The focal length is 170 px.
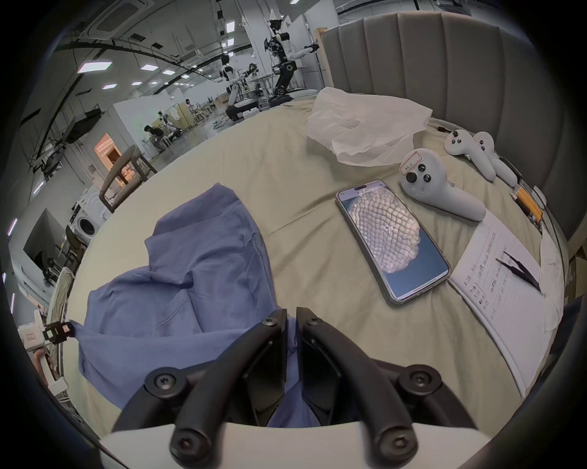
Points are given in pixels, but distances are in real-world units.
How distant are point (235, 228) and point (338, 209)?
135 millimetres

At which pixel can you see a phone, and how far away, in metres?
(390, 240), 0.162 metres

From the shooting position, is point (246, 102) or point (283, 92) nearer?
point (283, 92)

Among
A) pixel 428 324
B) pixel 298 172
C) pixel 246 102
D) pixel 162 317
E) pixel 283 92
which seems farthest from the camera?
pixel 246 102

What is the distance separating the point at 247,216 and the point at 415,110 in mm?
395

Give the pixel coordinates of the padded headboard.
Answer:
(444,63)

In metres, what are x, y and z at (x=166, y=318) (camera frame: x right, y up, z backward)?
(-0.154, -0.101, -0.158)

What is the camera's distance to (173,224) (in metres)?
0.245

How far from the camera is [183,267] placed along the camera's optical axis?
20.0 cm

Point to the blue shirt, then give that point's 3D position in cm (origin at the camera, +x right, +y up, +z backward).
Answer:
(190, 284), at (-12.8, -6.2, -18.6)

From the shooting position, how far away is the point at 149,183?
2.026ft

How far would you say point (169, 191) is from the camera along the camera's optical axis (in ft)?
1.389

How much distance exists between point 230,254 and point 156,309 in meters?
0.135

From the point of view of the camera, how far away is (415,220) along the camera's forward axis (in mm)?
166

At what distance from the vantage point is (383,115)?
9.66 inches

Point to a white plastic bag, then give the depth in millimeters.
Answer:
[365, 126], 232 millimeters

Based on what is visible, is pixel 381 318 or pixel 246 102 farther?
pixel 246 102

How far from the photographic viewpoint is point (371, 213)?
18.9cm

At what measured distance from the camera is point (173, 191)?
408 millimetres

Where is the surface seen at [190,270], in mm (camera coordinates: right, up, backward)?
(-128, -45, -190)

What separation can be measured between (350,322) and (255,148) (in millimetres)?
426
